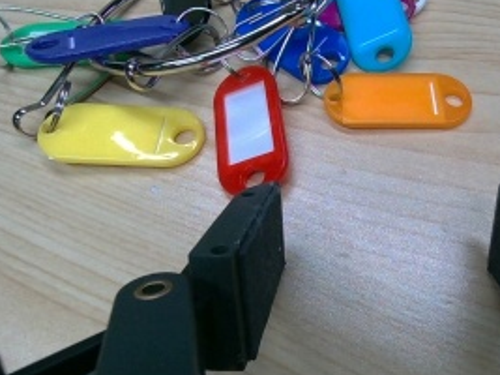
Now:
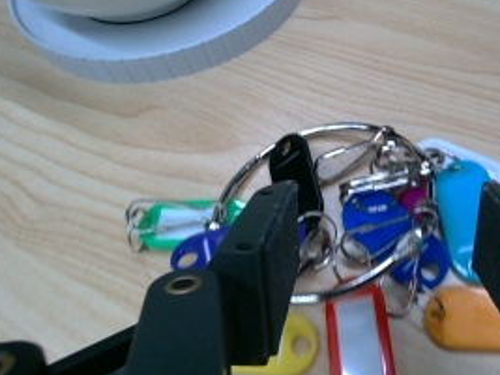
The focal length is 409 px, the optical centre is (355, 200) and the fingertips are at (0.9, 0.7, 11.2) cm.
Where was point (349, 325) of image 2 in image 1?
[238, 113]
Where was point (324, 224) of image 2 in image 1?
[215, 23]
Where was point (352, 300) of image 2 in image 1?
[243, 89]
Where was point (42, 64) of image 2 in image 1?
out of view
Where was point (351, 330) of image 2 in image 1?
[239, 114]
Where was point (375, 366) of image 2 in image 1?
[265, 145]
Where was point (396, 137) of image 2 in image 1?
out of view
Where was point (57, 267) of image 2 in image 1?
out of view
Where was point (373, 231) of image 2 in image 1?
[263, 18]
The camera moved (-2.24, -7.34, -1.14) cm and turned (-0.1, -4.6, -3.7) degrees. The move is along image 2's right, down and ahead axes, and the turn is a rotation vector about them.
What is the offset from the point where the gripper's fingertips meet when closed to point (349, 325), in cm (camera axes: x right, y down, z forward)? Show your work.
In image 1: (238, 113)
Lens distortion: small
Without the rotation = (238, 113) rotated by (0.1, 4.6, 3.7) degrees = (278, 108)
Parallax in y = 108 − 325 = -217 px
Pixels from centre = 108 − 200 = -92 px
Depth = (focal length × move down − pixels from centre × move ahead) / parallax = (409 × (-7.34) − (-92) × (-1.14)) / (-217) = (-3002.06 − 104.88) / (-217) = -3106.94 / (-217) = 14.3 cm
Right of the camera = (x − centre x) × depth / focal length = (349 − 355) × 14.3 / 409 = -0.2 cm
Down from the camera = (y − centre y) × depth / focal length = (325 − 200) × 14.3 / 409 = 4.4 cm
Offset = (right, down, depth) − fingertips = (-0.2, 4.4, 14.3) − (0.9, 0.7, 11.2) = (-1.1, 3.7, 3.1) cm
Is that point where the fingertips would close? no
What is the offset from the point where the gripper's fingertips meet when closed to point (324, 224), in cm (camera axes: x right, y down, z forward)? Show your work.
In image 1: (215, 23)
Lens distortion: small
Without the rotation = (215, 23) rotated by (0.1, 4.6, 3.7) degrees = (262, 19)
Parallax in y = 19 − 224 = -205 px
Pixels from centre = 19 − 200 = -181 px
Depth = (focal length × move down − pixels from centre × move ahead) / parallax = (409 × (-7.34) − (-181) × (-1.14)) / (-205) = (-3002.06 − 206.34) / (-205) = -3208.4 / (-205) = 15.7 cm
Right of the camera = (x − centre x) × depth / focal length = (324 − 355) × 15.7 / 409 = -1.2 cm
Down from the camera = (y − centre y) × depth / focal length = (224 − 200) × 15.7 / 409 = 0.9 cm
Offset = (right, down, depth) − fingertips = (-1.2, 0.9, 15.7) − (0.9, 0.7, 11.2) = (-2.1, 0.2, 4.5) cm
Is that point where the fingertips would close? no
